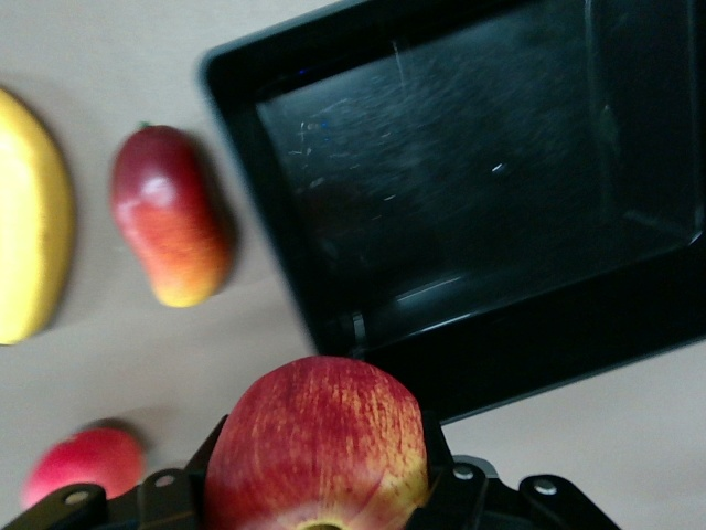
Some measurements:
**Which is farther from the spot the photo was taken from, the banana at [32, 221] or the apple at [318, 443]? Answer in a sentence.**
The banana lies farther out.

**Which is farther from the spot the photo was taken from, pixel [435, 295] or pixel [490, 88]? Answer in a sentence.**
Pixel [435, 295] lies farther out.

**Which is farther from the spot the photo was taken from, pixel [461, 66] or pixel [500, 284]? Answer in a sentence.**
Pixel [500, 284] lies farther out.

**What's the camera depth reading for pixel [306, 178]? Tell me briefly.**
About 31.0 centimeters.

